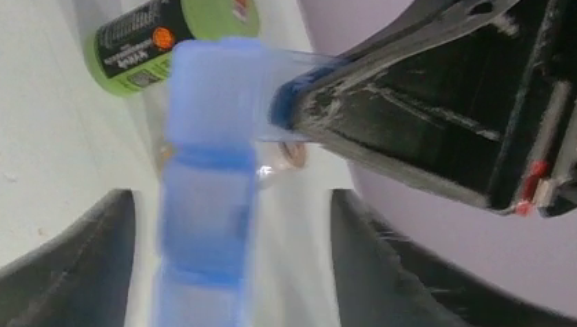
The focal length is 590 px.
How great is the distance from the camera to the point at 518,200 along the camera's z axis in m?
0.206

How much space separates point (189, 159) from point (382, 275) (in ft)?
0.190

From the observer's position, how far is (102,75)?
375 millimetres

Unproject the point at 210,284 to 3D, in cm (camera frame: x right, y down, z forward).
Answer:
(-2.1, 3.1, 15.3)

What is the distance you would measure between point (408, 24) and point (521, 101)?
0.154 feet

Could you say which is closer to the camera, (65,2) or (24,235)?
(24,235)

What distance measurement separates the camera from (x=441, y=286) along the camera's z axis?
0.097 metres

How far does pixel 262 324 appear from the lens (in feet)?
1.579

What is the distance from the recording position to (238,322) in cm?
15.6

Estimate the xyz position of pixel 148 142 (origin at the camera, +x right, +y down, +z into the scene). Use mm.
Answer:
(-99, -15, 410)

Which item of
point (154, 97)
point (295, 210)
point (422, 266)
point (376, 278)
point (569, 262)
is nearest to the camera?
point (422, 266)

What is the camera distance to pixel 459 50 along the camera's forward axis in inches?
8.29

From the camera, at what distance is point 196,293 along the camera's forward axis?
0.153 m

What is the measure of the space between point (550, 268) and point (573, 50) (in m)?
0.592

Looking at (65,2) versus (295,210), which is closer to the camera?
(65,2)

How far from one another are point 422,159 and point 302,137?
48 mm

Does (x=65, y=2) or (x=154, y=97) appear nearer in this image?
(x=65, y=2)

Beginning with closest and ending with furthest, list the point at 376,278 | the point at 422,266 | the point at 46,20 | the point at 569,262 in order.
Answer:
the point at 422,266
the point at 376,278
the point at 46,20
the point at 569,262

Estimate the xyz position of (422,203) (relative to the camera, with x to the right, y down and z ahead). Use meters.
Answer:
(0.173, 0.052, 0.800)

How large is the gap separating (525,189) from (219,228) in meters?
0.113

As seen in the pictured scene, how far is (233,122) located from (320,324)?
44.8cm

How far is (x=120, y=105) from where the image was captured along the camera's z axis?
1.295 ft

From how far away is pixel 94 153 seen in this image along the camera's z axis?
360mm
